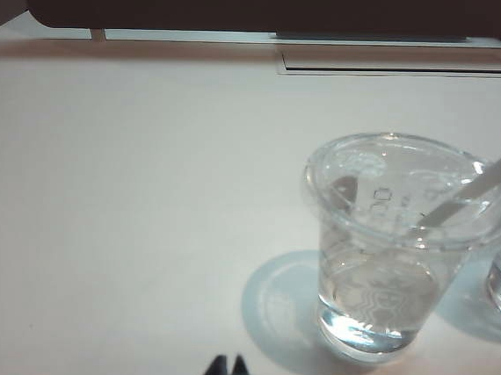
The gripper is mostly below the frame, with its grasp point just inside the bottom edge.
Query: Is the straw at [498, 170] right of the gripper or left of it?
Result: right
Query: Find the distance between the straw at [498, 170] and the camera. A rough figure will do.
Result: approximately 169 mm
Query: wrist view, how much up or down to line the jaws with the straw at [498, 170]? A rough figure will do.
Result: 12 mm up
